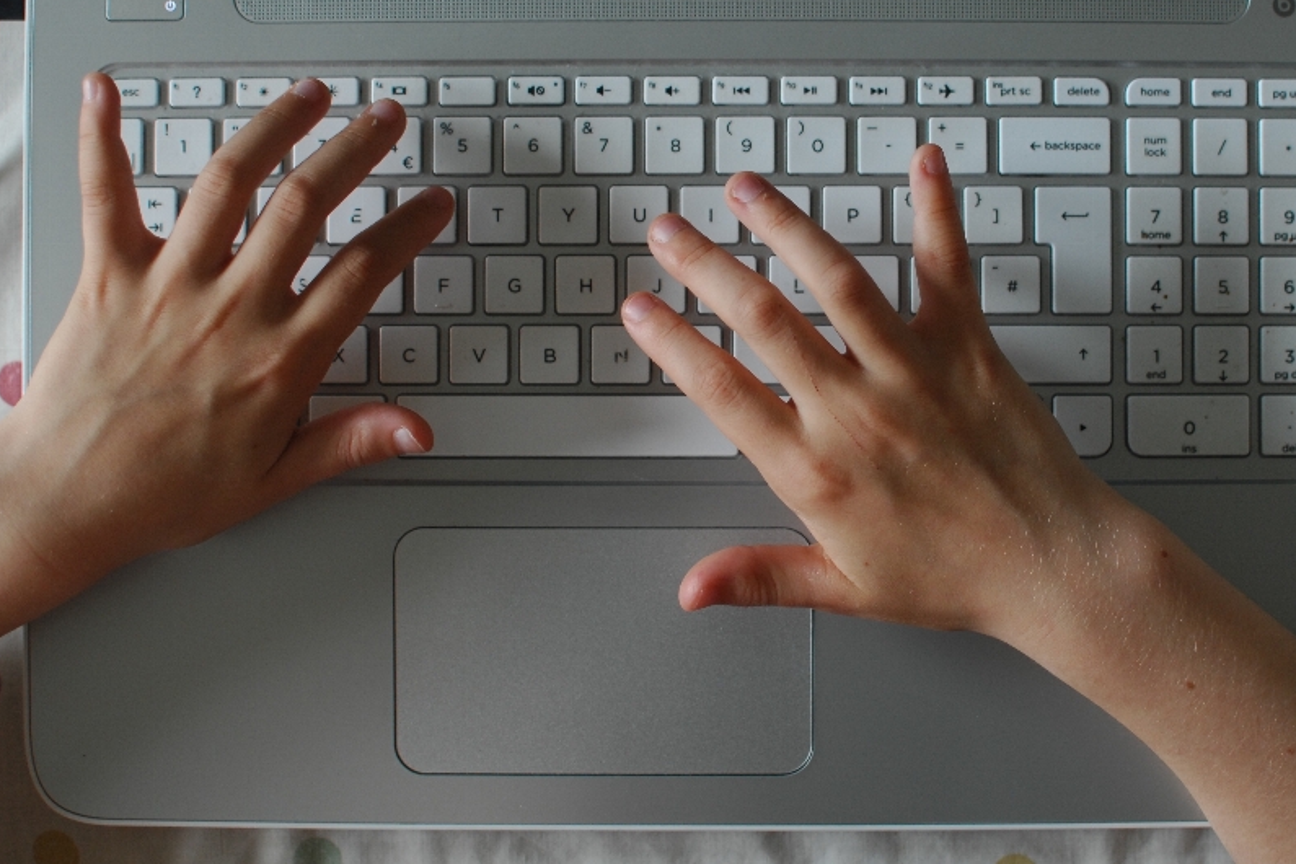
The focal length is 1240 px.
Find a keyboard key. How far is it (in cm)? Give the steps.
Position in the image: (569, 424)
Edges: (396, 401), (736, 447)
Apparent span = sqrt((736 - 396)^2 + (447 - 401)^2) = 343 px
True span ≈ 9.0 cm
Distance from the camera = focal length * true span / apparent span = 1240 * 9.0 / 343 = 32.5 cm
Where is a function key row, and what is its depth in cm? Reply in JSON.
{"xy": [763, 95], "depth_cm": 33.3}
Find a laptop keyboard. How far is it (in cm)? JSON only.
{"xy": [1052, 183], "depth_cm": 33.3}
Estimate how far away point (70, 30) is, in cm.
33.5
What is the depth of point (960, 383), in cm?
30.6
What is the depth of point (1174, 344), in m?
0.332
